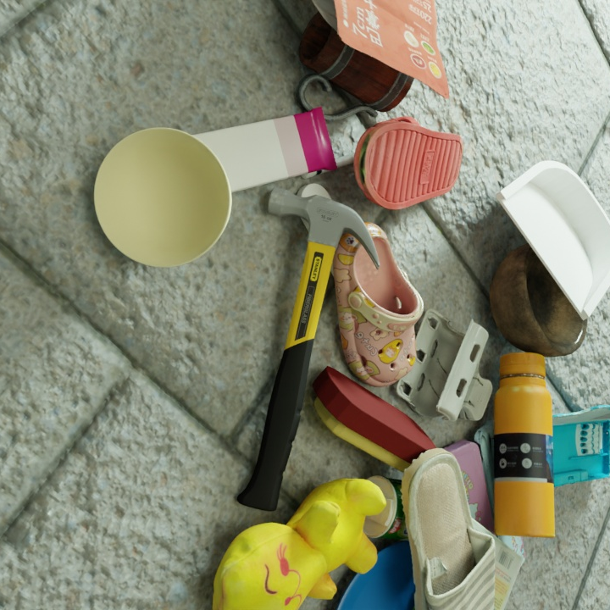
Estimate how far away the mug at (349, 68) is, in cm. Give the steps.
Opposite edges: (302, 35), (399, 102)
Actual size: about 13.2 cm
Size in pixels = sqrt((399 - 302)^2 + (102 - 35)^2) = 118 px
Focal length: about 780 px
Distance = focal length * actual size / size in pixels = 780 * 13.2 / 118 = 87.3 cm
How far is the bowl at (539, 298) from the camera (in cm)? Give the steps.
Opposite edges: (501, 260), (571, 353)
Actual size: about 16.0 cm
Size in pixels = sqrt((571 - 501)^2 + (353 - 260)^2) = 116 px
Distance = focal length * actual size / size in pixels = 780 * 16.0 / 116 = 107.6 cm
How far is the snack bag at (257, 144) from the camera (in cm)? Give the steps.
Opposite edges: (194, 138), (321, 108)
Actual size: about 13.3 cm
Size in pixels = sqrt((321 - 194)^2 + (138 - 108)^2) = 130 px
Distance = focal length * actual size / size in pixels = 780 * 13.3 / 130 = 79.8 cm
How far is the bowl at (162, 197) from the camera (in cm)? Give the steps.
Opposite edges: (162, 127), (162, 267)
Actual size: about 12.5 cm
Size in pixels = 267 - 127 = 140 px
Distance = focal length * actual size / size in pixels = 780 * 12.5 / 140 = 69.6 cm
